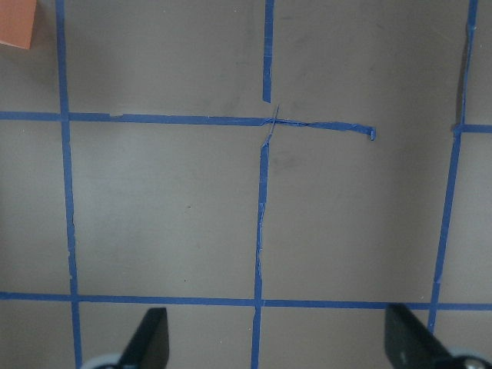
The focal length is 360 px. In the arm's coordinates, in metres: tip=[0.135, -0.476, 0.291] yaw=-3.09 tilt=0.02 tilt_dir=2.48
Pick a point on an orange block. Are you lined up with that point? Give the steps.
Orange block: pixel (16, 11)
Going straight down, the gripper lands at: (255, 204)
Gap right in the image: about -0.255 m
Gap up in the image: about 0.223 m
Image right, in the arm's axes = (cos(yaw), sin(yaw)) = (cos(-3.09), sin(-3.09)) = (-0.999, -0.052)
Image up, in the arm's axes = (-sin(yaw), cos(yaw)) = (0.052, -0.999)
Move = gap right * image right + gap up * image up = -0.255 * (-0.999, -0.052) + 0.223 * (0.052, -0.999) = (0.266, -0.210) m
New position = tip + move = (0.135, -0.476) + (0.266, -0.210) = (0.401, -0.686) m
Distance to move = sqrt(0.266^2 + (-0.210)^2) = 0.339 m
Lined up (within 0.02 m)? 0.339 >= 0.02, so no
